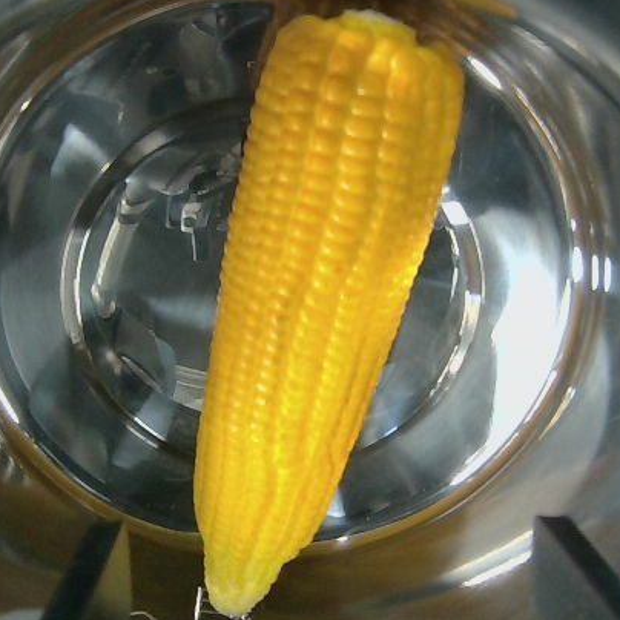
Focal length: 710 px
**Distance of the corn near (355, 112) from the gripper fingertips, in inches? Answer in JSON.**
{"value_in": 3.7}

